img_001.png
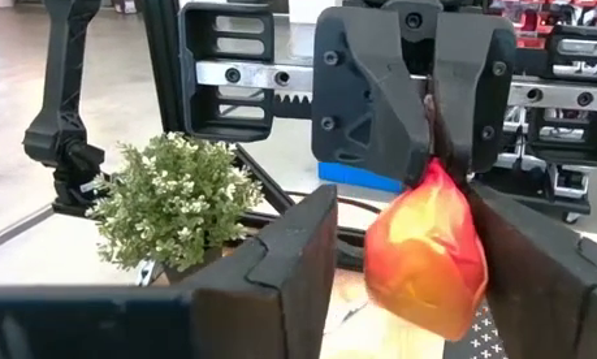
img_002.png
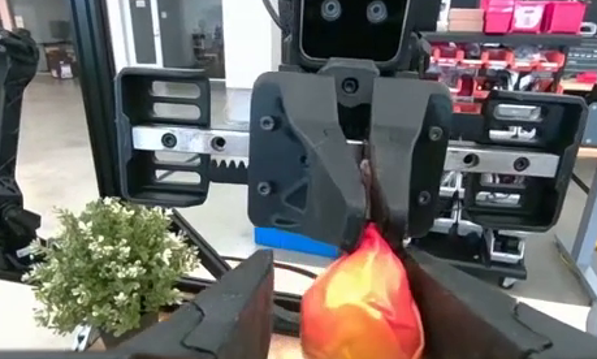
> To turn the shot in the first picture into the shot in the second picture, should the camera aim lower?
no
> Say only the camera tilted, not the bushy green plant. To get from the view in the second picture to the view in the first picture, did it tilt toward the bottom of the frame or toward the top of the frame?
toward the bottom of the frame
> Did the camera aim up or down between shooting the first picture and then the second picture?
up
